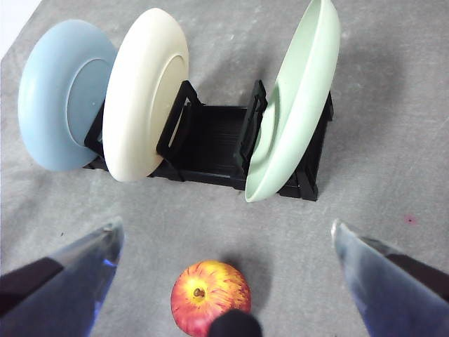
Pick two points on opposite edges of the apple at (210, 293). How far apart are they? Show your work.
Actual size ≈ 7.2 cm
Opposite edges: (172, 315), (242, 275)
Size in the image = √((242 - 172)² + (315 - 275)²) = 81 px
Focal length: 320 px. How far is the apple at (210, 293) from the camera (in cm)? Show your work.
Depth = focal length · actual size / size in the image = 320 · 7.2 / 81 = 28.4 cm
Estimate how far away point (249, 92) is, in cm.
45.4
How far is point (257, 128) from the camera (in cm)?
38.2
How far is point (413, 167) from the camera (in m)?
0.33
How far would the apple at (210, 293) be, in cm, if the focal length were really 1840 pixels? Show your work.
Depth = focal length · actual size / size in the image = 1840 · 7.2 / 81 = 163.6 cm
